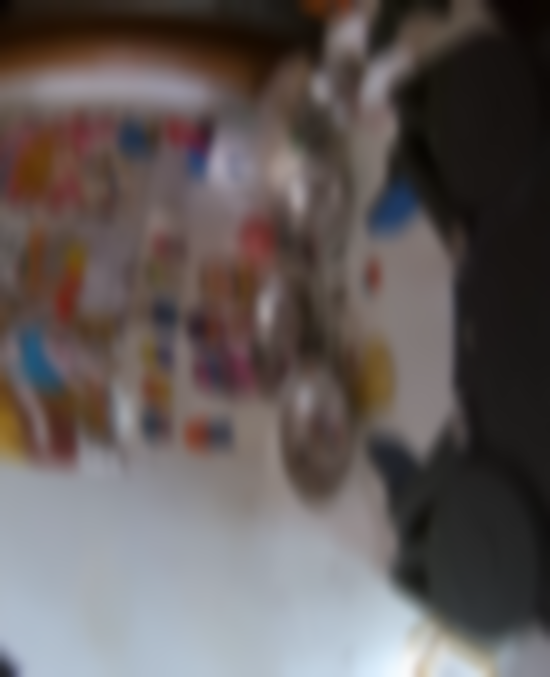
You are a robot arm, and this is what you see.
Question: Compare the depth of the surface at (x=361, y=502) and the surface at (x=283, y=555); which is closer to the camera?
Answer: the surface at (x=361, y=502)

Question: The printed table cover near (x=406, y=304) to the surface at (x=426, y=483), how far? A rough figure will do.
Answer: 207 mm

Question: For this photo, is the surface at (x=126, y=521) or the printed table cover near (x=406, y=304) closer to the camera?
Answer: the printed table cover near (x=406, y=304)

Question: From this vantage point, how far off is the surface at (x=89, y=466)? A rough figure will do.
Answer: 379 mm

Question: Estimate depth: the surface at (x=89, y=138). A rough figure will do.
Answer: 446 mm

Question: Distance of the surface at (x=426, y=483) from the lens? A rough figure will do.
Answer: 68 mm

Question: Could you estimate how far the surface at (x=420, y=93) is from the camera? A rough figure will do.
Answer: 71 mm

